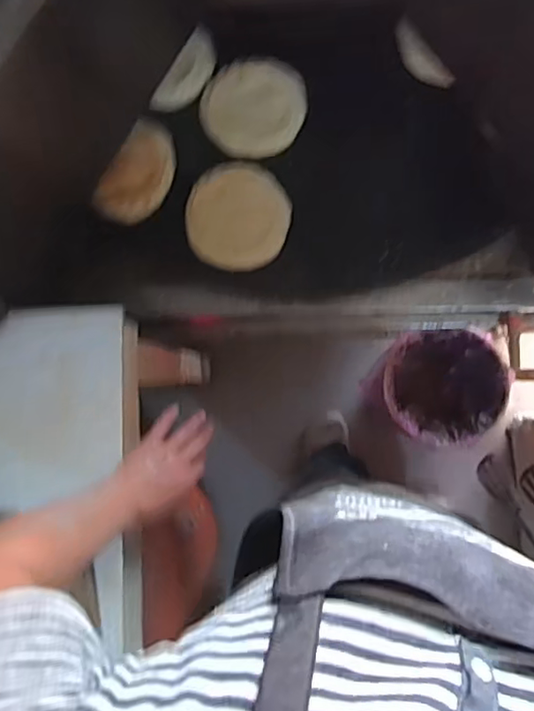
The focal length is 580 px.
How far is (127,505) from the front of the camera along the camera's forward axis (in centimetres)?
56.7

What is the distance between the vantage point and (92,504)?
50.2 centimetres

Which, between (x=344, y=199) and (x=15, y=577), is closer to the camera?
(x=15, y=577)

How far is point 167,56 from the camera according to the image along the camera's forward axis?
698 millimetres

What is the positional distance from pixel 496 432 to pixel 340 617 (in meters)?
1.21

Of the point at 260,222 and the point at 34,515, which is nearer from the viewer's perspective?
the point at 34,515

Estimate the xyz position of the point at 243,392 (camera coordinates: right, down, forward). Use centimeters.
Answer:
(-5.6, 8.6, 138.1)

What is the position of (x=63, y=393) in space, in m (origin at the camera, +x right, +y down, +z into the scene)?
(-0.224, 0.042, 0.643)

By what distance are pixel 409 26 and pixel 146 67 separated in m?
0.32

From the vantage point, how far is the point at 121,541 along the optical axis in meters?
0.64

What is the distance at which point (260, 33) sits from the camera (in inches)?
28.21

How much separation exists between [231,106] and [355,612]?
639mm

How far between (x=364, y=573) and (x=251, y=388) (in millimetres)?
1080

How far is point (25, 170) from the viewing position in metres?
0.59

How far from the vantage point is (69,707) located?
24.2 cm

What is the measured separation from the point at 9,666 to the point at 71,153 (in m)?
0.54

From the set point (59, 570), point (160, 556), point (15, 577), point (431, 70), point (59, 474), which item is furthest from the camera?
point (160, 556)

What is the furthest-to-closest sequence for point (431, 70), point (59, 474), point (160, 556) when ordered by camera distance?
point (160, 556) → point (431, 70) → point (59, 474)

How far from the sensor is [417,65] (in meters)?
0.72

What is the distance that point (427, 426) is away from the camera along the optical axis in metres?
1.19

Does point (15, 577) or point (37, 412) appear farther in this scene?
point (37, 412)

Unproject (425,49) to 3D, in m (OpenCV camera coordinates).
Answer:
(0.197, -0.380, 0.706)

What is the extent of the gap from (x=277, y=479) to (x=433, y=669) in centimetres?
115.4
